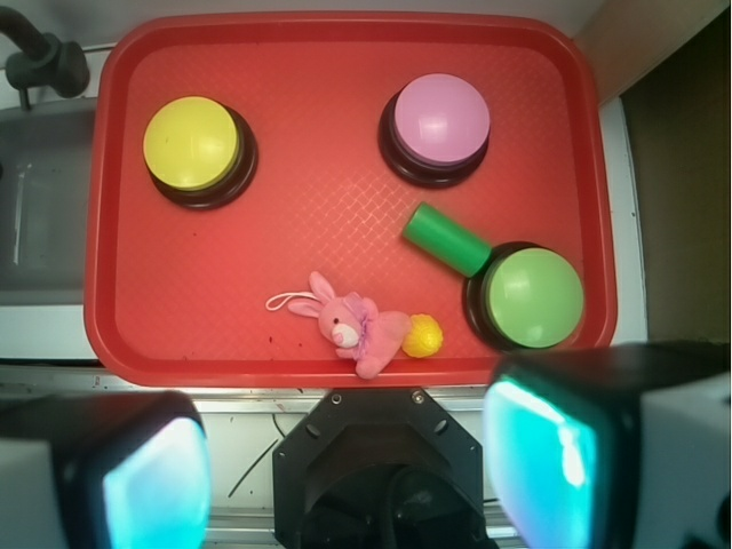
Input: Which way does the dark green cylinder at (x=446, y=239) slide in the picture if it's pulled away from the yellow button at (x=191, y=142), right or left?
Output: right
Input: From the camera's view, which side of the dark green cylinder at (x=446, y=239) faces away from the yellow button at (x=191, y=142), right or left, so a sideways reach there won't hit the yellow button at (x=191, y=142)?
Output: right
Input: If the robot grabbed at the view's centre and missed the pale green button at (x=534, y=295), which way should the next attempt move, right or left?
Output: right
